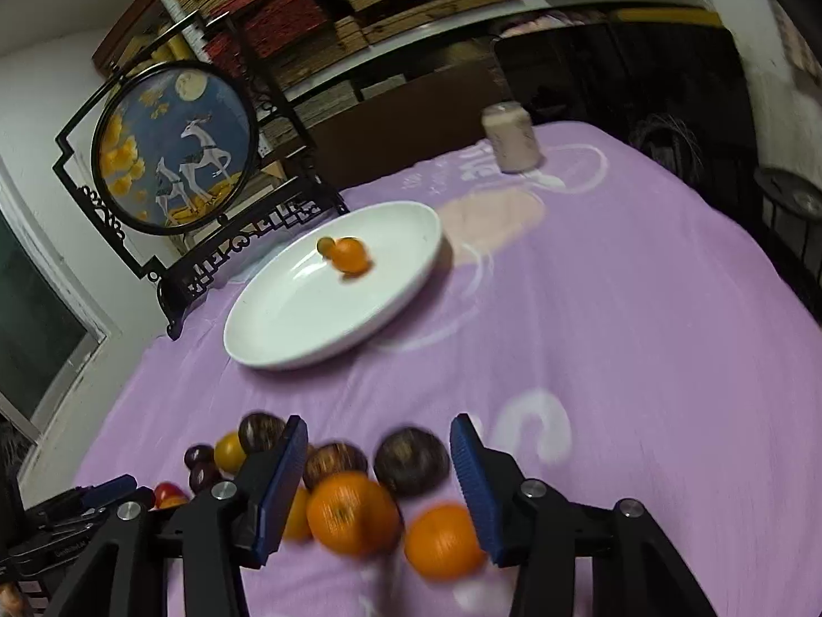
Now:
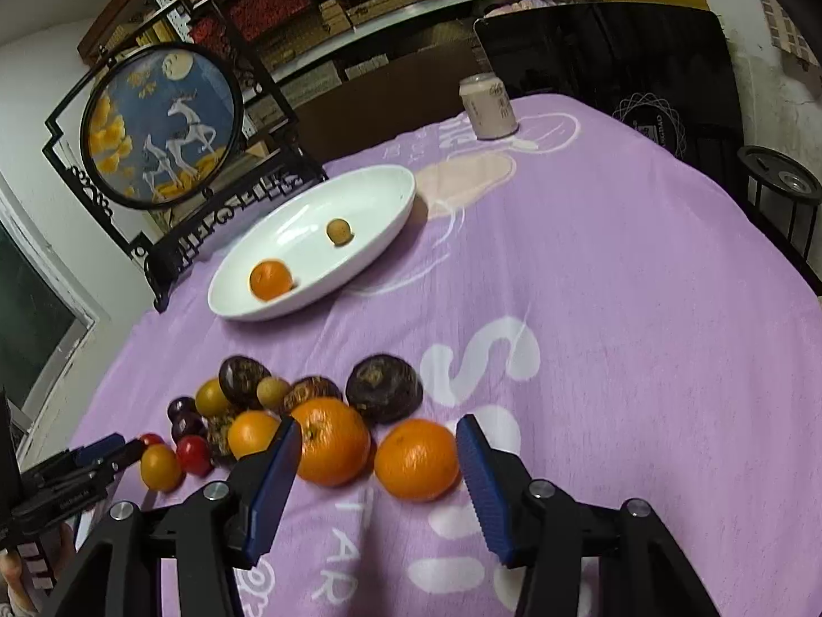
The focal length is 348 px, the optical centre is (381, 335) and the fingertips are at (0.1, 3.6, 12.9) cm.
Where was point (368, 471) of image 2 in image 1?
[396, 547]
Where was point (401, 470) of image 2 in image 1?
[429, 551]
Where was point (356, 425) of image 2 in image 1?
[384, 502]
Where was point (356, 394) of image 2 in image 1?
[385, 469]
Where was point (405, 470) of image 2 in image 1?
[434, 551]
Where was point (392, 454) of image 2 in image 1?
[421, 535]
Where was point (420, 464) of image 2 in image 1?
[448, 546]
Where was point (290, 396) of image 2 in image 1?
[314, 462]
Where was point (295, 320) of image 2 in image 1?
[315, 372]
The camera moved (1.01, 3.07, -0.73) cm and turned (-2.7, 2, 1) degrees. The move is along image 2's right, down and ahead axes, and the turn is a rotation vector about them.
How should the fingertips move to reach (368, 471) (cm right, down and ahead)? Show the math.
Match in image 1: (396, 547)
Lens distortion: too large to triangulate
Depth ≈ 16.8 cm
Right of the camera ≈ -0.7 cm
Down from the camera ≈ 7.0 cm
Offset = (right, down, depth) - fingertips = (-0.7, 7.0, 16.8) - (0.1, 3.6, 12.9) = (-0.8, 3.4, 3.9) cm
Between the fingers? no
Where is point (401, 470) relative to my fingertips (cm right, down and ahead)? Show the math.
Match in image 1: (429, 551)
Lens distortion: too large to triangulate
Depth ≈ 13.4 cm
Right of the camera ≈ 0.8 cm
Down from the camera ≈ 5.5 cm
Offset = (right, down, depth) - fingertips = (0.8, 5.5, 13.4) - (0.1, 3.6, 12.9) = (0.7, 1.9, 0.5) cm
Between the fingers? no
